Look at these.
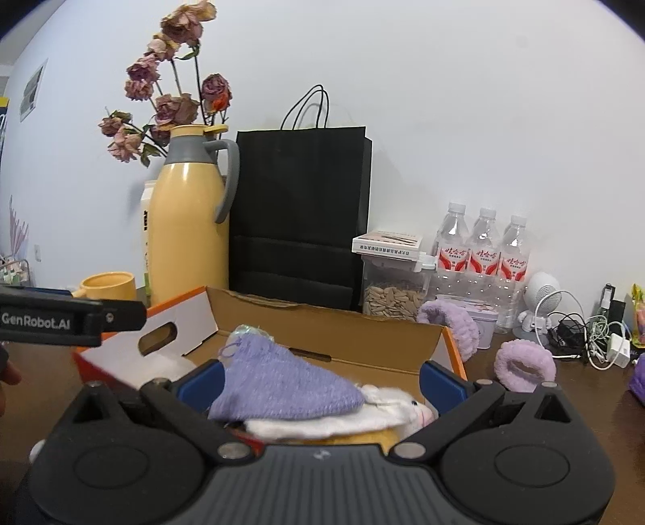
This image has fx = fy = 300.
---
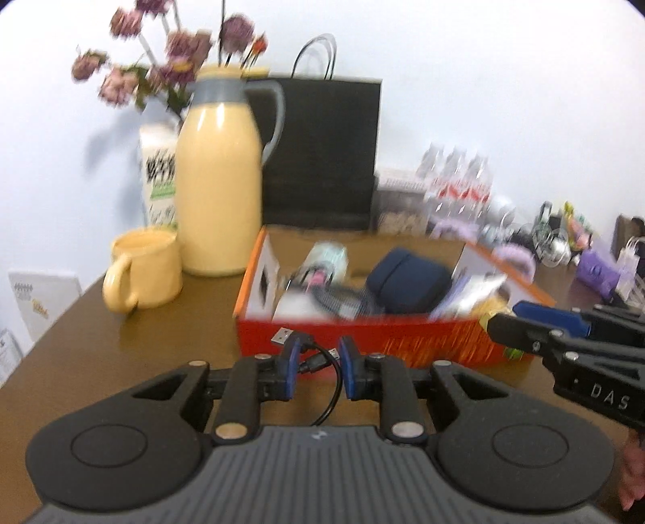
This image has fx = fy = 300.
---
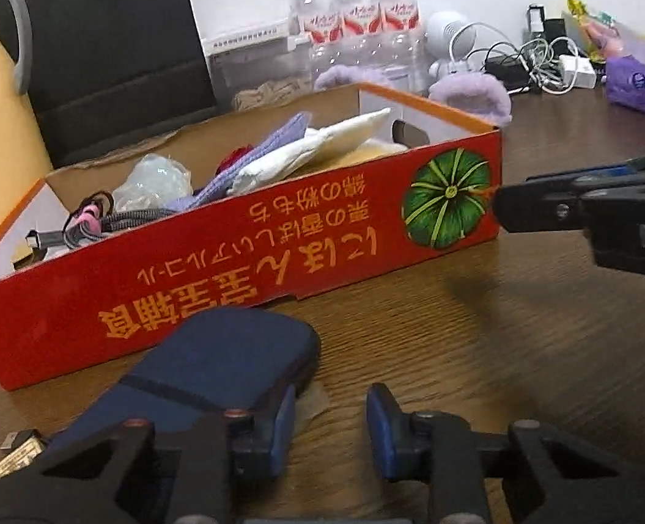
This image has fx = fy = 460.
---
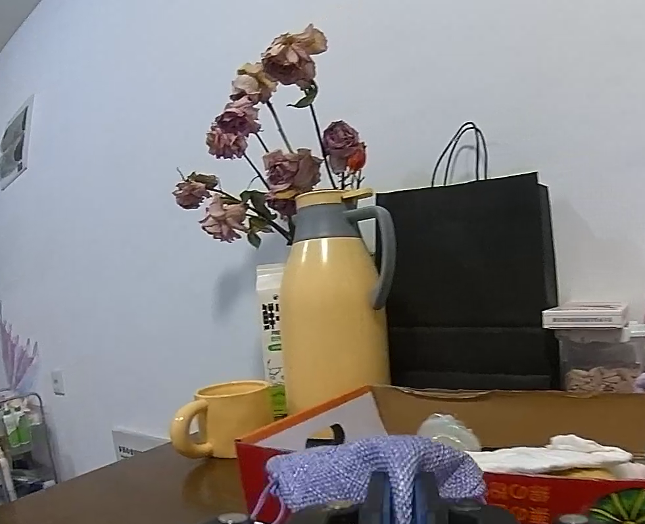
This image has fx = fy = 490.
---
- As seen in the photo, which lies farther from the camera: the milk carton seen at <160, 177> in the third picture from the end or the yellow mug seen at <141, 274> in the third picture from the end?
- the milk carton
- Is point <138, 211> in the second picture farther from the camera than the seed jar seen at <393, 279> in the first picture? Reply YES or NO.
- YES
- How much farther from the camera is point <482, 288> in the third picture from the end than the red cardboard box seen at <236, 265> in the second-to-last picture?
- 4.7 cm
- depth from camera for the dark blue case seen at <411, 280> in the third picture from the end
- 28.3 cm
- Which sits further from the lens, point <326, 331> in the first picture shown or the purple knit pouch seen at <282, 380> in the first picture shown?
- point <326, 331> in the first picture shown
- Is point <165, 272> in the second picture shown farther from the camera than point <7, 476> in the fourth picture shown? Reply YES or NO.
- NO
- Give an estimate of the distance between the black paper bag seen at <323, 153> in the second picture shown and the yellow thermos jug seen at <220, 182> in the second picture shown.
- 21.8 cm
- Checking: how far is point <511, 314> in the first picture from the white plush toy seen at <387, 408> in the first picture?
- 44.5 cm
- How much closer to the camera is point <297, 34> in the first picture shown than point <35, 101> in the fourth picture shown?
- 128.0 cm
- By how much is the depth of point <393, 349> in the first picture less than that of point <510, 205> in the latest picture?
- 24.9 cm
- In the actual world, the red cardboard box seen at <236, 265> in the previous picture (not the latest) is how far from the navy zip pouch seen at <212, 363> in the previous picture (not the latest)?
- 6.5 cm
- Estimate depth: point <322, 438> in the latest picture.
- 44.7 cm
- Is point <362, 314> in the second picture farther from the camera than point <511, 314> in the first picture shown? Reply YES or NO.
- NO
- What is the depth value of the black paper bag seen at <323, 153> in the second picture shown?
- 52.8 cm
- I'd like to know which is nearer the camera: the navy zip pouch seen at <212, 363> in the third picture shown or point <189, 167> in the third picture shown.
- the navy zip pouch seen at <212, 363> in the third picture shown
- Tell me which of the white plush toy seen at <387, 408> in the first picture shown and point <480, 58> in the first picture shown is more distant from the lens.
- point <480, 58> in the first picture shown
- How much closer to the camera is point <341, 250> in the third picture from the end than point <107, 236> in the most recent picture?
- 93.9 cm
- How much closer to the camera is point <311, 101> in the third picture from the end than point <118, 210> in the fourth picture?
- 82.5 cm
